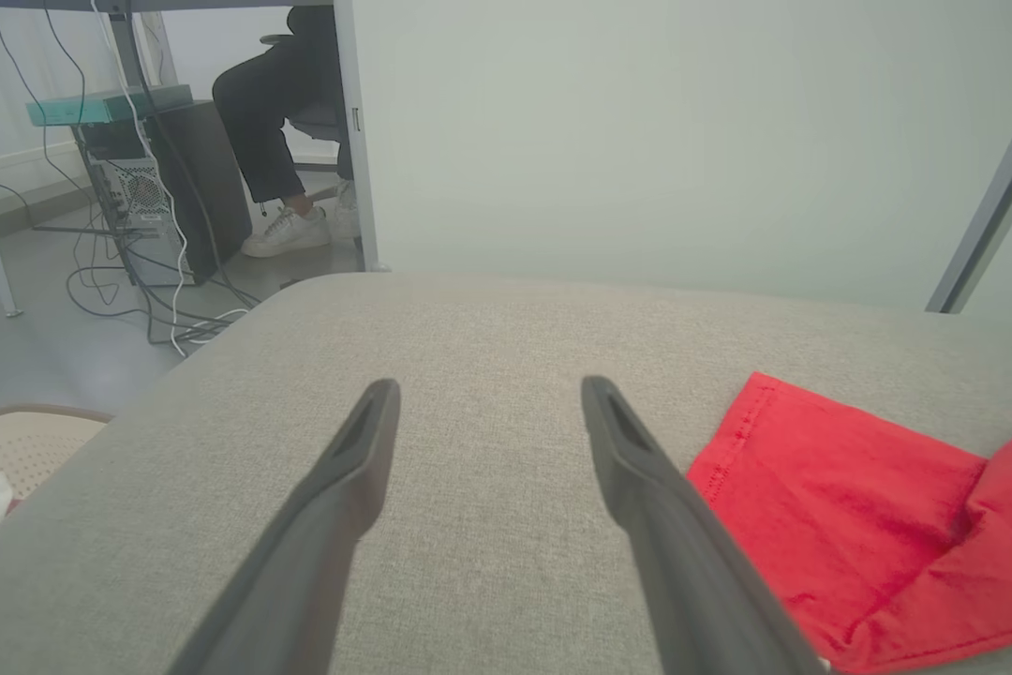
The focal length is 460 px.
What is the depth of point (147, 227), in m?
1.233
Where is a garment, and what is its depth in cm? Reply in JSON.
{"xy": [289, 78], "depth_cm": 138.0}
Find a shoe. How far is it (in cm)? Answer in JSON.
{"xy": [297, 232], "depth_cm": 162.1}
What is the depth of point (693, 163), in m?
0.695
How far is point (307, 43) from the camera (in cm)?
137.5
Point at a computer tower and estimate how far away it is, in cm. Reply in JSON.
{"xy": [135, 204], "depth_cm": 120.3}
